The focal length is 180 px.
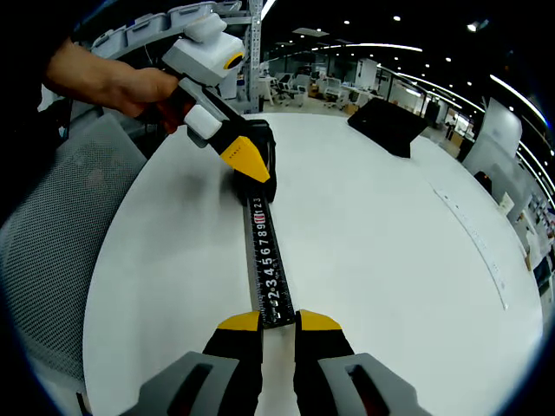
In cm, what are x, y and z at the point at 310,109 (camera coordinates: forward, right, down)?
(311.3, 60.9, -218.2)

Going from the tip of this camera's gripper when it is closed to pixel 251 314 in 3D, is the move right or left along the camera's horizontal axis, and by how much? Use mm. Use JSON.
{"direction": "left", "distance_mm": 19}

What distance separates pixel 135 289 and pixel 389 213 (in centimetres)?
31.4

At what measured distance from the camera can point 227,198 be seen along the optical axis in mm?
221

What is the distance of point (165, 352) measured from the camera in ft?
0.32

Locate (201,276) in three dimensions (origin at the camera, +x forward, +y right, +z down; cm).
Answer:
(14.9, -6.9, 5.0)

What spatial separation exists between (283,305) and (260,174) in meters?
0.12

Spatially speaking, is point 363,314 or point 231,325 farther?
point 363,314

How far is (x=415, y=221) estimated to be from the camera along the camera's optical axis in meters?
0.21

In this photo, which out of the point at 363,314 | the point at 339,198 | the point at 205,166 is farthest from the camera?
the point at 205,166

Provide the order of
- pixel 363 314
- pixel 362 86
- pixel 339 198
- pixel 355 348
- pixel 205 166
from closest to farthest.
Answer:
1. pixel 355 348
2. pixel 363 314
3. pixel 339 198
4. pixel 205 166
5. pixel 362 86

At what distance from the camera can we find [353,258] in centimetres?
17.1

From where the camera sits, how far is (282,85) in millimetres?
3098

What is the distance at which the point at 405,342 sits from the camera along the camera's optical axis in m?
0.11

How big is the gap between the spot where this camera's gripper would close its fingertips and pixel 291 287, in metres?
0.03

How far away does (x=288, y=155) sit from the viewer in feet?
1.00

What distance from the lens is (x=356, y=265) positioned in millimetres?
165

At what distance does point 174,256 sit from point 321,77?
16.772 ft

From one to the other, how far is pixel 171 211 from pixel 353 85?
17.665 ft

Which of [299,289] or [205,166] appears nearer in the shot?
[299,289]

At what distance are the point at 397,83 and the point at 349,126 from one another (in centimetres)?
534.0

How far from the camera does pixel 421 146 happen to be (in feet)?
1.67

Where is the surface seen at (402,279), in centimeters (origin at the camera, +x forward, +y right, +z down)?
(15.4, 13.0, 6.2)

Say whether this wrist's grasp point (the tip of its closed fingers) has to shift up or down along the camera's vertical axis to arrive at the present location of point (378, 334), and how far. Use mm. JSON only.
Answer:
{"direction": "down", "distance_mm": 35}

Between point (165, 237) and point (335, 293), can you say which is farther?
point (165, 237)

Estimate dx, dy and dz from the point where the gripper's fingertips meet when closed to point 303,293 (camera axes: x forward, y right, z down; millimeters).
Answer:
(20, 16, 0)

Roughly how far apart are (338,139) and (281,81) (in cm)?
385.2
